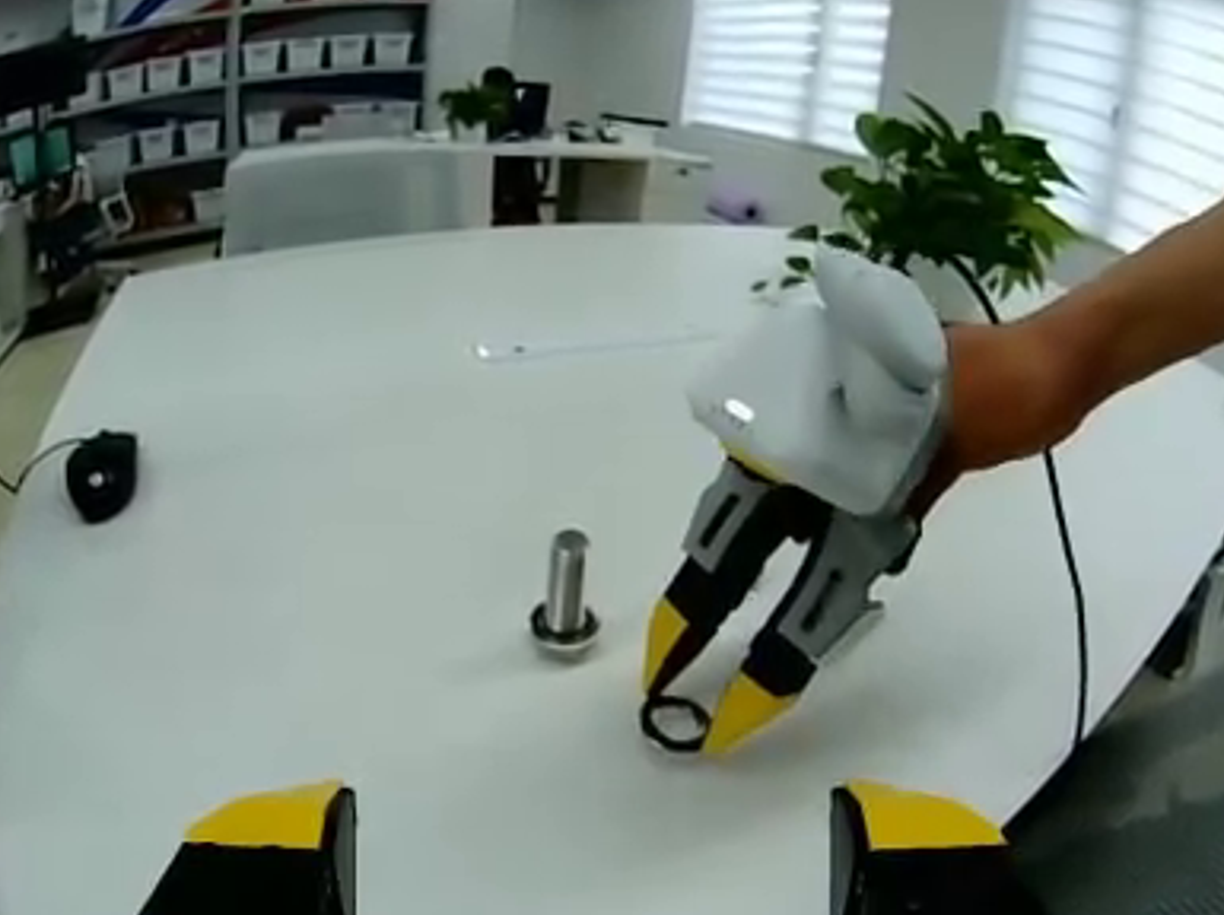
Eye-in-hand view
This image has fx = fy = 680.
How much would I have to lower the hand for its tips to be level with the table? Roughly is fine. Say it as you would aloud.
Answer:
One hundred fifty-one millimetres.
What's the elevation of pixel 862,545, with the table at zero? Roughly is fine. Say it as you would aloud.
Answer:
One hundred twenty-four millimetres.
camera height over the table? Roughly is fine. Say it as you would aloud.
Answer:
Two hundred sixty-four millimetres.
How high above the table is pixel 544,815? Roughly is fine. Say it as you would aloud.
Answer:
Zero millimetres.
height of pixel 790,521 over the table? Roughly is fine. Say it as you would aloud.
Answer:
One hundred six millimetres.
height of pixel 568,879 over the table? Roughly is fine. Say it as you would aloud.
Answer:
Zero millimetres.
